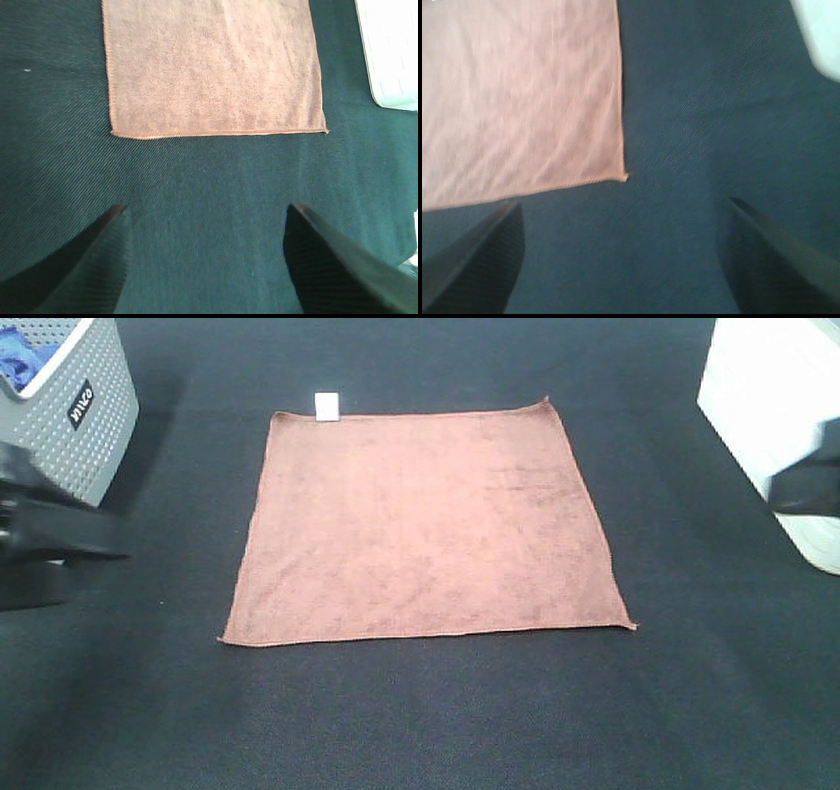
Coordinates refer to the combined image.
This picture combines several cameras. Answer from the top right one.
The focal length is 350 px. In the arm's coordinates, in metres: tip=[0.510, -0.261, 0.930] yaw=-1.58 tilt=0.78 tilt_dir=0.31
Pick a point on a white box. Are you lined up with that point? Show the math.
White box: at (819, 16)
Spot straight below the gripper: (679, 251)
Error right in the image: about 0.135 m
Error up in the image: about 0.192 m
Image right, in the arm's axes = (cos(yaw), sin(yaw)) = (cos(-1.58), sin(-1.58)) = (-0.009, -1.000)
Image up, in the arm's axes = (-sin(yaw), cos(yaw)) = (1.000, -0.009)
Move = error right * image right + error up * image up = 0.135 * (-0.009, -1.000) + 0.192 * (1.000, -0.009) = (0.191, -0.137) m
Target = tip + move = (0.510, -0.261) + (0.191, -0.137) = (0.701, -0.398) m
Length of the move = sqrt(0.191^2 + (-0.137)^2) = 0.235 m
Lined up (within 0.02 m)? 0.235 >= 0.02, so no
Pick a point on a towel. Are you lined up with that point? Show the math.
Towel: at (507, 92)
Spot straight below the gripper: (679, 251)
Error right in the image: about -0.185 m
Error up in the image: about 0.176 m
Image right, in the arm's axes = (cos(yaw), sin(yaw)) = (cos(-1.58), sin(-1.58)) = (-0.009, -1.000)
Image up, in the arm's axes = (-sin(yaw), cos(yaw)) = (1.000, -0.009)
Move = error right * image right + error up * image up = -0.185 * (-0.009, -1.000) + 0.176 * (1.000, -0.009) = (0.178, 0.183) m
Target = tip + move = (0.510, -0.261) + (0.178, 0.183) = (0.688, -0.078) m
Length of the move = sqrt(0.178^2 + 0.183^2) = 0.255 m
Lined up (within 0.02 m)? 0.255 >= 0.02, so no
